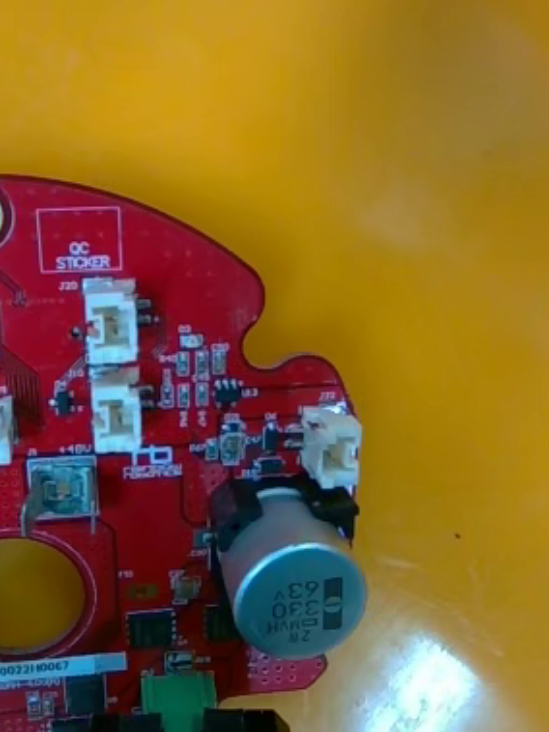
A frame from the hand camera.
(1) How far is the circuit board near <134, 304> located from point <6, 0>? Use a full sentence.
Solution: The segment joining the circuit board near <134, 304> and point <6, 0> has a length of 4.3 cm.
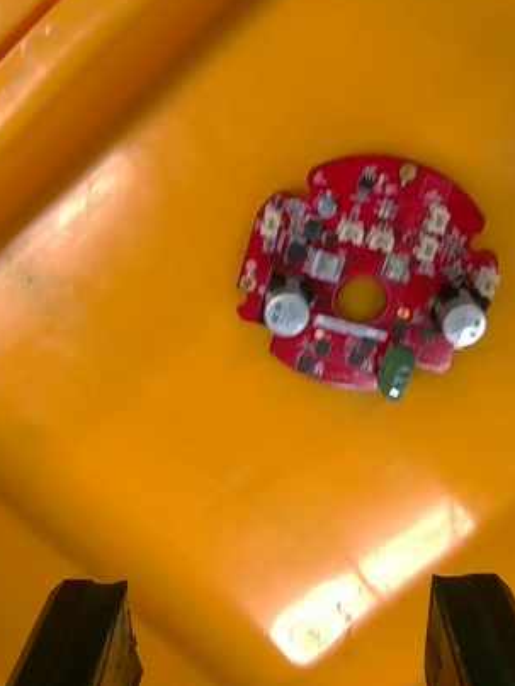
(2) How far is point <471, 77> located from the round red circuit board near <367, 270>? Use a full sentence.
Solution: The segment joining point <471, 77> and the round red circuit board near <367, 270> has a length of 7.8 cm.
